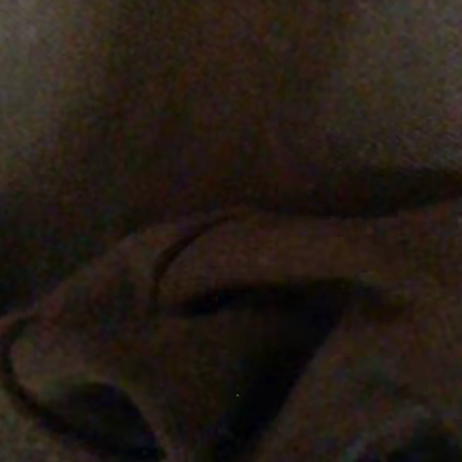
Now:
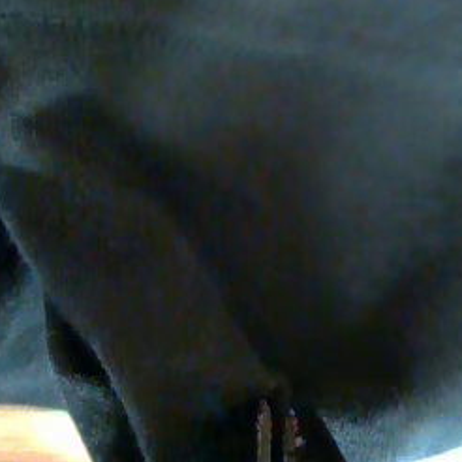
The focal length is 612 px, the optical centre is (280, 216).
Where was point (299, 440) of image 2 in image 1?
on the gripper
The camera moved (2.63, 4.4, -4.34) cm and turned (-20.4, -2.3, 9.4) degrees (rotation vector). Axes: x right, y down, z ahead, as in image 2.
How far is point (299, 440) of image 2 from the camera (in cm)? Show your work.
Match in image 1: it moves with the camera, so can't triangulate
Depth by eye ≈ 7.8 cm
